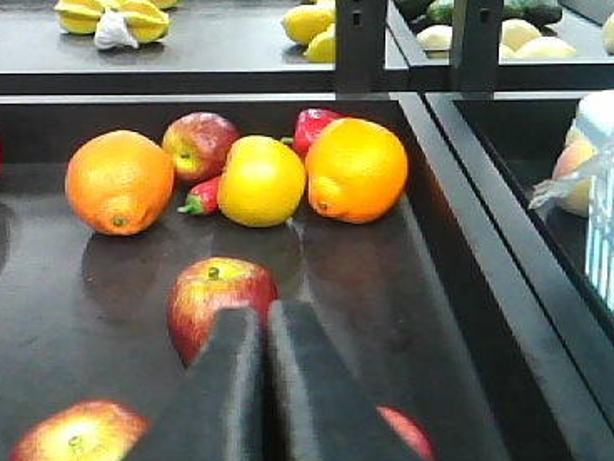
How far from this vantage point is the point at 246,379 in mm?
94

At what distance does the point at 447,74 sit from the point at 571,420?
604 mm

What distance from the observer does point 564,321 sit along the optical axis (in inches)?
19.80

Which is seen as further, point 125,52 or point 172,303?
point 125,52

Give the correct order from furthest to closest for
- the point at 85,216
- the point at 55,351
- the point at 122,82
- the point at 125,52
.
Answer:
the point at 125,52 → the point at 122,82 → the point at 85,216 → the point at 55,351

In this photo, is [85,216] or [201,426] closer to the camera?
[201,426]

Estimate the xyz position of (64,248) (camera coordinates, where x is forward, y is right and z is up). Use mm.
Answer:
(710, -211, -16)

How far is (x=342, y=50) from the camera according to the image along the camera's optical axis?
34.15 inches

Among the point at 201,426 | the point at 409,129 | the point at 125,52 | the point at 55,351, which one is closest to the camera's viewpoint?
the point at 201,426

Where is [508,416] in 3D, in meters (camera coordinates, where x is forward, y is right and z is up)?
(0.500, 0.116, -0.107)

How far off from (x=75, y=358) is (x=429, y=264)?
0.956ft

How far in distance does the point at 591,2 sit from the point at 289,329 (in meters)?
1.48

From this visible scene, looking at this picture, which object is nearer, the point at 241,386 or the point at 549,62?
the point at 241,386

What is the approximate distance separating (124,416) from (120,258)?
309 mm

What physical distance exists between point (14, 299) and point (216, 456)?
0.60 metres

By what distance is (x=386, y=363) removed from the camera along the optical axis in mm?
574

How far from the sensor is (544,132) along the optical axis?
883mm

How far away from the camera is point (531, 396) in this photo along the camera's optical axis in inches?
18.14

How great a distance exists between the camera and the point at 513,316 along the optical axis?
0.51 m

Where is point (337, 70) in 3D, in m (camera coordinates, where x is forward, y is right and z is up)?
(0.880, 0.033, 0.172)

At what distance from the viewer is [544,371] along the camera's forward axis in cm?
46.0

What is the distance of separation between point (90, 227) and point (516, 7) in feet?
2.89

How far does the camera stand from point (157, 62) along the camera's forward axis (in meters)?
1.20
